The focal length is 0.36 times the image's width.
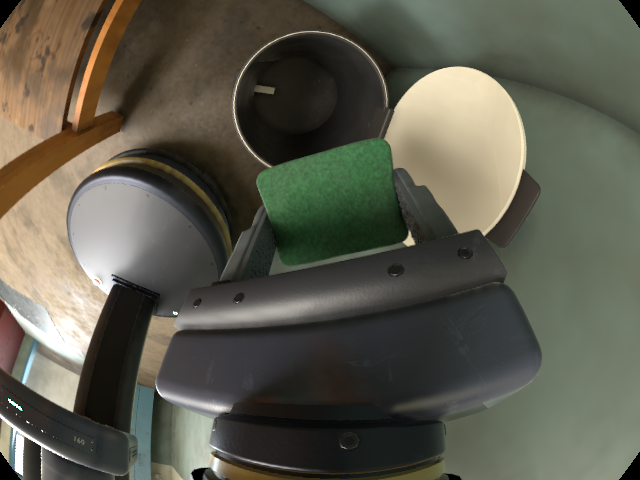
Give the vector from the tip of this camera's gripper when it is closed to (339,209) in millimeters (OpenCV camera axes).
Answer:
(3, 10, -14)

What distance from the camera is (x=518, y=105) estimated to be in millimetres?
201

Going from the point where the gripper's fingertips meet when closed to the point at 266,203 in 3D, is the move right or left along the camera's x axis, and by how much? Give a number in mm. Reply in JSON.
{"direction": "left", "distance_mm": 42}

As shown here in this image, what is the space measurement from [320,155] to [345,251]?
61mm

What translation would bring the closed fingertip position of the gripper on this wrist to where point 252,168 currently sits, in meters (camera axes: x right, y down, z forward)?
(-0.224, -0.200, 0.539)

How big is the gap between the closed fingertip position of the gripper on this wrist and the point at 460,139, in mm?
176

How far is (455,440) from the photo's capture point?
0.142m

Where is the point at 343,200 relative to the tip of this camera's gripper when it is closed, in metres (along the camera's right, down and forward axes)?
(0.006, 0.004, -0.016)

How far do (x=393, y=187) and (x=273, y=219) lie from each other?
2.98 inches

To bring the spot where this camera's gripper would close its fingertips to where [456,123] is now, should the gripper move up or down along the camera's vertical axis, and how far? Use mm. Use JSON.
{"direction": "up", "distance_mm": 104}

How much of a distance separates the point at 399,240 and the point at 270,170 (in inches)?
3.56

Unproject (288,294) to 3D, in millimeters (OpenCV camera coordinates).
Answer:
(-9, 16, 67)

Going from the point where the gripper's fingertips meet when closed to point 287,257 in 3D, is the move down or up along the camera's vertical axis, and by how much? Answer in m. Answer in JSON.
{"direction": "down", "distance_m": 0.039}

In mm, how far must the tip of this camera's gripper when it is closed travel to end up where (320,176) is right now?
21

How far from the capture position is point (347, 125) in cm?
47.6

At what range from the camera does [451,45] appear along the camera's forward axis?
25.5cm

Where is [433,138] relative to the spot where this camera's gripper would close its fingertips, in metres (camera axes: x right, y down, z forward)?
(0.132, -0.098, 0.091)

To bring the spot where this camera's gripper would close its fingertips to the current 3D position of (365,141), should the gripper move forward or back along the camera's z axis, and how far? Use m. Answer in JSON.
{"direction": "back", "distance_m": 0.027}

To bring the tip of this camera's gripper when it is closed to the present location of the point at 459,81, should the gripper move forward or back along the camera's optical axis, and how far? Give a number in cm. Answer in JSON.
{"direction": "forward", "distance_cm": 3.9}

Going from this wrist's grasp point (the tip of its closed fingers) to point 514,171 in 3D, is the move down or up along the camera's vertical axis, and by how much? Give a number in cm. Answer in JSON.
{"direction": "up", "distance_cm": 3.3}
